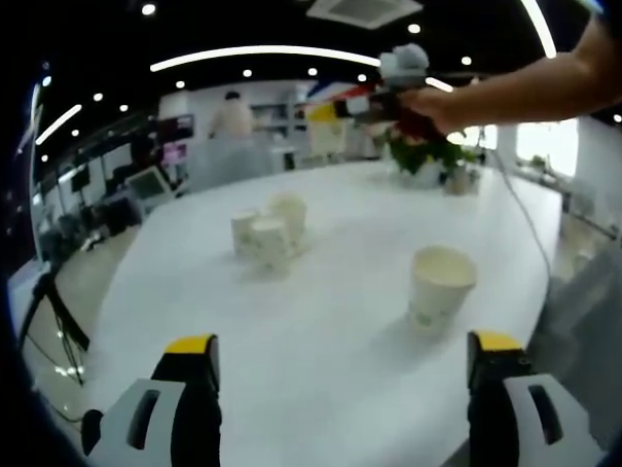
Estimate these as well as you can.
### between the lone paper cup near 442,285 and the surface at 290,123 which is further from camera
surface at 290,123

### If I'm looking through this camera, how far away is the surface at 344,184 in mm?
857

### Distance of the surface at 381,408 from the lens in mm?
143

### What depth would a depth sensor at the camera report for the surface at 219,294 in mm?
314

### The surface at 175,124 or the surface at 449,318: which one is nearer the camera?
surface at 449,318

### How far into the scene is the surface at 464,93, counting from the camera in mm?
175

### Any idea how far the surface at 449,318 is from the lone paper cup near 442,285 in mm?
60

